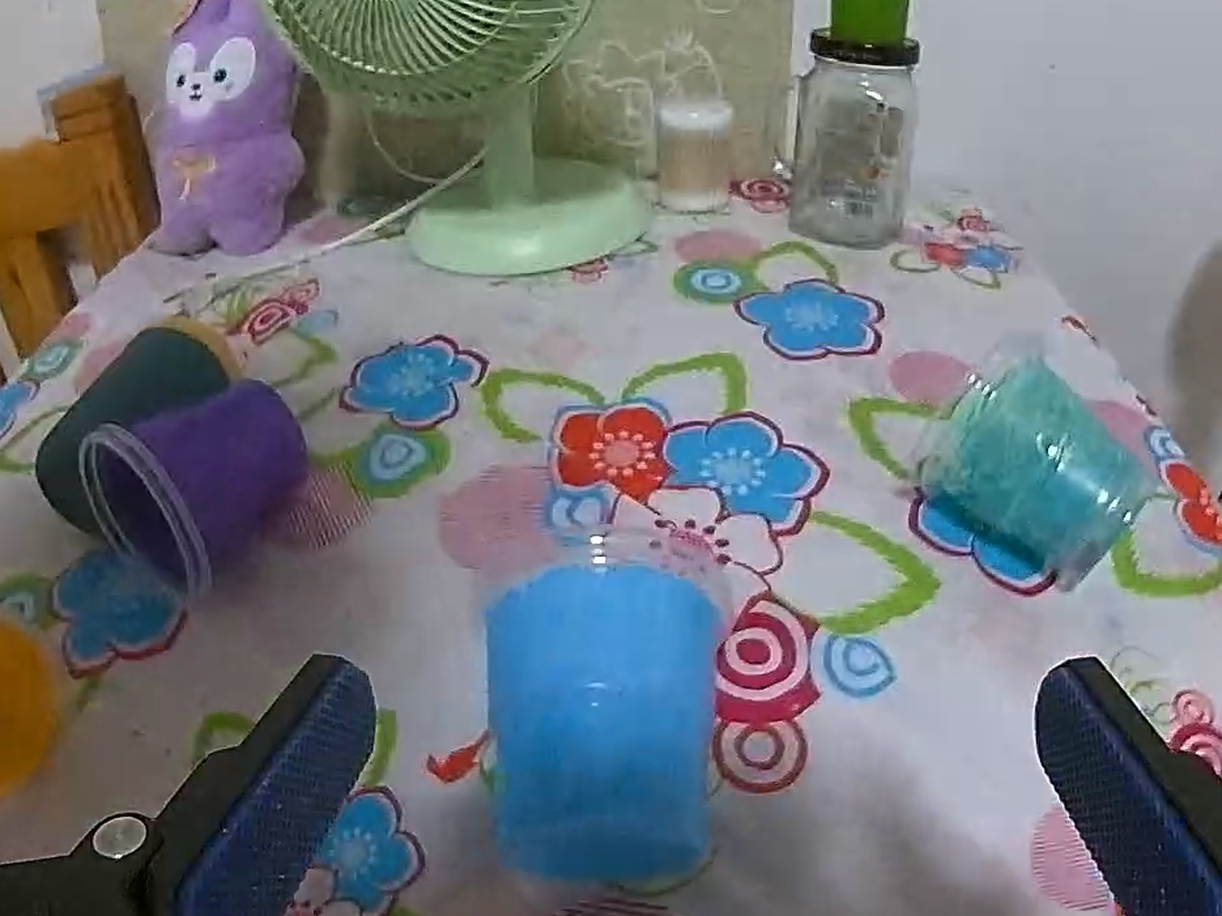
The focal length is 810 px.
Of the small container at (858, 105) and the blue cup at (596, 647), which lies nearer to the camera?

The blue cup sits closer.

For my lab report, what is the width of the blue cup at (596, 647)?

Looks like 58 millimetres.

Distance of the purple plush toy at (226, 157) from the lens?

About 492 millimetres.

